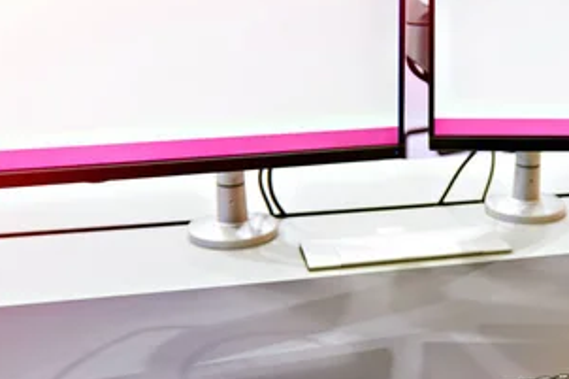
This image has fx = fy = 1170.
the monitor stand at x=232, y=219 distance from viewpoint	131.0 centimeters
Euclidean the monitor stand at x=232, y=219–pixel x=443, y=19	32.3 centimeters
sensor-to-pixel x=16, y=330 distance	108.8 centimeters
measured depth of pixel x=443, y=19	122.8 centimeters
pixel x=123, y=74 camera distance	115.3 centimeters
pixel x=183, y=8 camera range	115.0 centimeters
